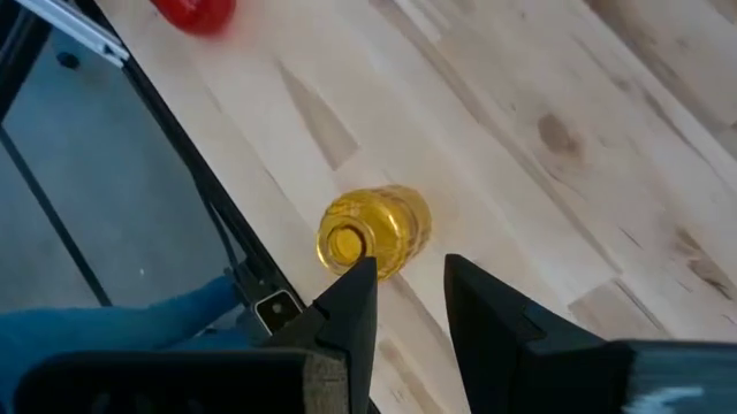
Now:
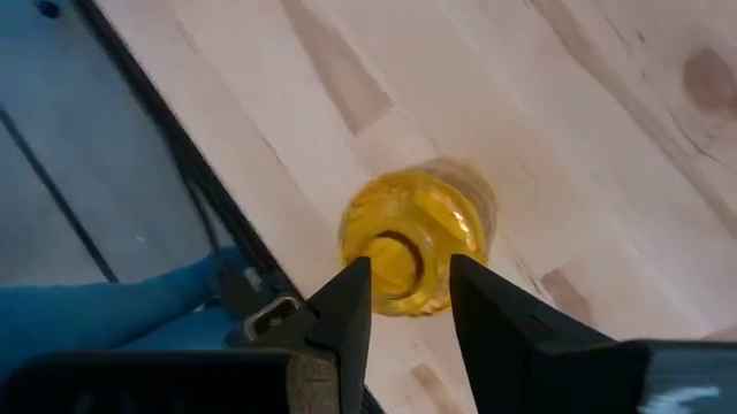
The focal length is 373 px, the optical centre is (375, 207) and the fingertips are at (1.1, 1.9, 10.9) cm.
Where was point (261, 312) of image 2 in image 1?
[265, 298]
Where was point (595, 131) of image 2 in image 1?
[492, 166]
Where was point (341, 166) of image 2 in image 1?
[325, 192]
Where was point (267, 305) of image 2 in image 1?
[270, 295]
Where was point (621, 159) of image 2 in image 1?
[508, 184]
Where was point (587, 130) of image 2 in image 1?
[487, 166]
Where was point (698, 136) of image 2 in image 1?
[552, 168]
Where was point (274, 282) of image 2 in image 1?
[274, 280]
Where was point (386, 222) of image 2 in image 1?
[344, 217]
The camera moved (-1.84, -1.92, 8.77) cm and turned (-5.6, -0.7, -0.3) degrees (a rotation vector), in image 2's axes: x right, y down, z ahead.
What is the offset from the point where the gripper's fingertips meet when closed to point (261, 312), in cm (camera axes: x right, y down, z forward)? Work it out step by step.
Match in image 1: (265, 298)
Lens distortion: small
With the camera's turn undone = (265, 298) rotated by (5.6, 0.7, 0.3) degrees = (272, 259)
Parallax in y = 259 - 312 = -53 px
Pixels from centre = 259 - 207 = 52 px
Depth = (focal length * move down - pixels from centre * move ahead) / parallax = (373 * (-1.92) - 52 * 8.77) / (-53) = (-716.16 - 456.04) / (-53) = -1172.2 / (-53) = 22.1 cm
Right of the camera = (x - centre x) * depth / focal length = (261 - 375) * 22.1 / 373 = -6.8 cm
Down from the camera = (y - centre y) * depth / focal length = (312 - 207) * 22.1 / 373 = 6.2 cm
From the fingertips = (right, down, depth) - fingertips = (-6.8, 6.2, 22.1) - (1.1, 1.9, 10.9) = (-7.9, 4.3, 11.2) cm
Would closing now pinch that exact spot? no
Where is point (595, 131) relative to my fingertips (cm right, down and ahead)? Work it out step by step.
Match in image 1: (492, 166)
Lens distortion: small
With the camera's turn undone = (492, 166) rotated by (5.6, 0.7, 0.3) degrees = (499, 129)
Parallax in x = 499 - 595 = -96 px
Pixels from centre = 499 - 375 = 124 px
Depth = (focal length * move right - pixels from centre * move ahead) / parallax = (373 * (-1.84) - 124 * 8.77) / (-96) = (-686.32 - 1087.48) / (-96) = -1773.8 / (-96) = 18.5 cm
Right of the camera = (x - centre x) * depth / focal length = (595 - 375) * 18.5 / 373 = 10.9 cm
Down from the camera = (y - centre y) * depth / focal length = (131 - 207) * 18.5 / 373 = -3.8 cm
From the fingertips = (right, down, depth) - fingertips = (10.9, -3.8, 18.5) - (1.1, 1.9, 10.9) = (9.8, -5.7, 7.6) cm
Would closing now pinch that exact spot? no
